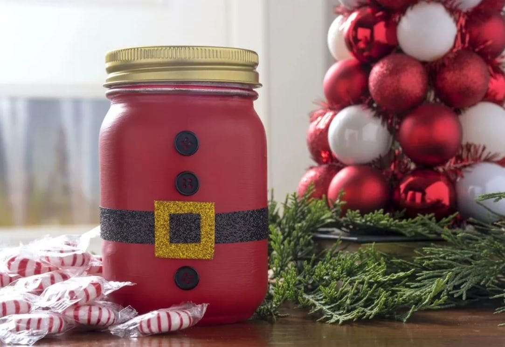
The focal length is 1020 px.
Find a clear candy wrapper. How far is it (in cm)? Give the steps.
Pixel: (162, 321)
Endpoints: (112, 333), (206, 309)
Apparent size = √((206 - 112)² + (333 - 309)²) = 97 px
Actual size ≈ 4.4 cm
Depth = focal length · actual size / apparent size = 1020 · 4.4 / 97 = 46.3 cm
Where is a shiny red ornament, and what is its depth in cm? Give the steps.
Pixel: (425, 194)
Endpoints: (393, 192), (455, 196)
Apparent size = √((455 - 393)² + (196 - 192)²) = 62 px
Actual size ≈ 3.7 cm
Depth = focal length · actual size / apparent size = 1020 · 3.7 / 62 = 60.9 cm
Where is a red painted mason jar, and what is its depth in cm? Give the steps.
Pixel: (184, 180)
Endpoints: (174, 46), (204, 323)
Apparent size = √((204 - 174)² + (323 - 46)²) = 279 px
Actual size ≈ 13.1 cm
Depth = focal length · actual size / apparent size = 1020 · 13.1 / 279 = 47.9 cm
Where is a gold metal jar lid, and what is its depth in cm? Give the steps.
Pixel: (181, 65)
Endpoints: (107, 64), (256, 65)
Apparent size = √((256 - 107)² + (65 - 64)²) = 149 px
Actual size ≈ 7.1 cm
Depth = focal length · actual size / apparent size = 1020 · 7.1 / 149 = 48.6 cm
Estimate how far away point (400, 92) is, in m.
0.604
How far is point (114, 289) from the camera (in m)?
0.479
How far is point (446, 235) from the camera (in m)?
0.551
